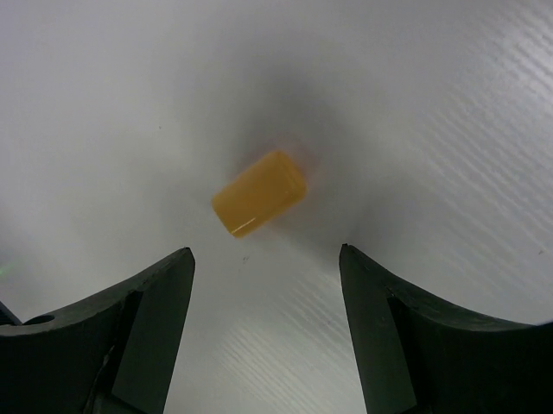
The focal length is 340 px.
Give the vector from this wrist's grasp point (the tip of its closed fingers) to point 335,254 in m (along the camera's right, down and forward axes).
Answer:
(0.031, 0.001, 0.005)

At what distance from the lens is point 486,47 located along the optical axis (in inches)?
4.43

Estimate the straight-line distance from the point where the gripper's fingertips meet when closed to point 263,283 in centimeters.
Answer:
3.0

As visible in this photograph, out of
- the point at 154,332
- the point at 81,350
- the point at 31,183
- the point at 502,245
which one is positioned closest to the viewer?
the point at 81,350

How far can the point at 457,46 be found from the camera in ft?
0.379

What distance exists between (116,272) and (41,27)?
14.1 cm

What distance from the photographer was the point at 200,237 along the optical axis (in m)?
0.179

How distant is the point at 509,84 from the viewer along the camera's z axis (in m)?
0.113

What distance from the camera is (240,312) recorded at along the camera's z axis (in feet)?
0.603

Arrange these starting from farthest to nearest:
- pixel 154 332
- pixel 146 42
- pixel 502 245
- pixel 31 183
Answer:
pixel 31 183
pixel 146 42
pixel 502 245
pixel 154 332

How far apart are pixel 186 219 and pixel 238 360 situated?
0.284 ft

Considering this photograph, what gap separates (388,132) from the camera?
0.431 ft

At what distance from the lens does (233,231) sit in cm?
14.6

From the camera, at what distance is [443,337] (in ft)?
0.185

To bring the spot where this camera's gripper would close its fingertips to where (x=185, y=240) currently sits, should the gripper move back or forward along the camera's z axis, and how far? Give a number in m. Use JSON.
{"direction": "forward", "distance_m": 0.034}

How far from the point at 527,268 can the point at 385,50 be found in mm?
97

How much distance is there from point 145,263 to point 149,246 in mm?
13

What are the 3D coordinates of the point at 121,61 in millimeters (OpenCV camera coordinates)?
(-77, -72, 165)

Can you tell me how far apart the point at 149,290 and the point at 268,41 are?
0.344ft

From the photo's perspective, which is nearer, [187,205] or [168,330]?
[168,330]

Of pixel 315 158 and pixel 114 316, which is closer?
pixel 114 316

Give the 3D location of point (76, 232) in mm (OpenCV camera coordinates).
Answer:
(-127, 14, 213)

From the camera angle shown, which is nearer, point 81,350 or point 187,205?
point 81,350

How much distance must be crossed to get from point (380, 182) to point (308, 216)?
0.114ft

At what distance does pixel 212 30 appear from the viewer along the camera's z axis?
0.144 metres

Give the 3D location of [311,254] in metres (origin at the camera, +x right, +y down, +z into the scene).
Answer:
(0.015, 0.021, 0.159)

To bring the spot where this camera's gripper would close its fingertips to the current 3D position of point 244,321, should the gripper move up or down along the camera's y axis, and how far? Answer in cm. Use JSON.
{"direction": "down", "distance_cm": 4.1}
